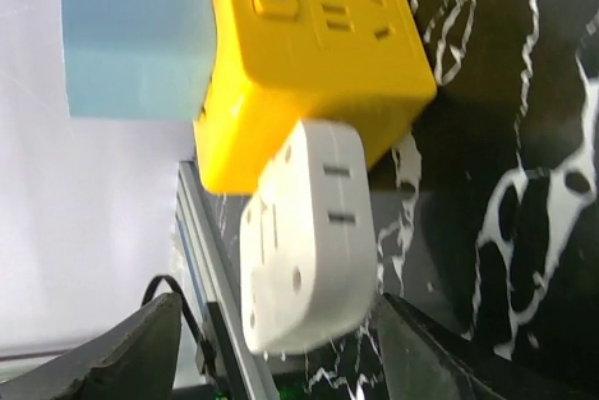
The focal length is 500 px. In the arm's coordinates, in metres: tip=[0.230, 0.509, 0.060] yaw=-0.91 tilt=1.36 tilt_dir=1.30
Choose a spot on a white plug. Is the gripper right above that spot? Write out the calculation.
White plug: pixel (305, 229)
Spot straight below the gripper: (277, 307)
Gap right in the picture ≈ 0.032 m
Gap up in the picture ≈ 0.021 m
Picture right, in the arm's axes = (cos(yaw), sin(yaw)) = (cos(-0.91), sin(-0.91)) = (0.614, -0.790)
Picture up, in the arm's axes = (-sin(yaw), cos(yaw)) = (0.790, 0.614)
Move = gap right × picture right + gap up × picture up = 0.032 × (0.614, -0.790) + 0.021 × (0.790, 0.614) = (0.036, -0.012) m
Goal = tip + move = (0.230, 0.509) + (0.036, -0.012) = (0.266, 0.497) m
Length of the move = √(0.036² + (-0.012)²) = 0.038 m
Lined up (within 0.02 m)? 0.038 ≥ 0.02, so no
